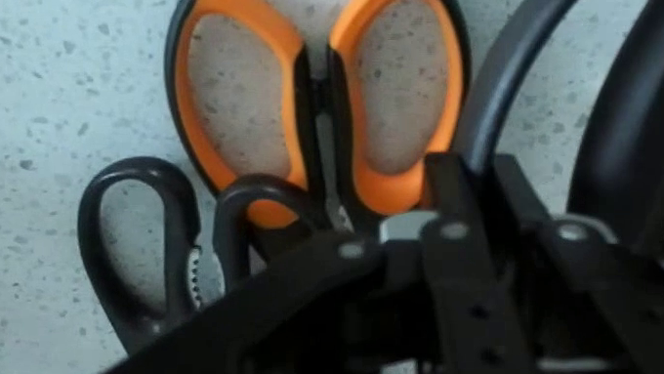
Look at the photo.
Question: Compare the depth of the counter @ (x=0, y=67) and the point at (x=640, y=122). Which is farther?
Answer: counter @ (x=0, y=67)

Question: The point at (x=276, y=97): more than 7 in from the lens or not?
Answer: yes

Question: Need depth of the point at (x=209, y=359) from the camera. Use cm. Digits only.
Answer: 9.7

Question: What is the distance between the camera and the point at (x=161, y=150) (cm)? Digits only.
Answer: 23.4

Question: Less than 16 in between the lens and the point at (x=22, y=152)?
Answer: yes

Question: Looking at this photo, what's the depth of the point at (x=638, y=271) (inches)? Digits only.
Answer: 4.6

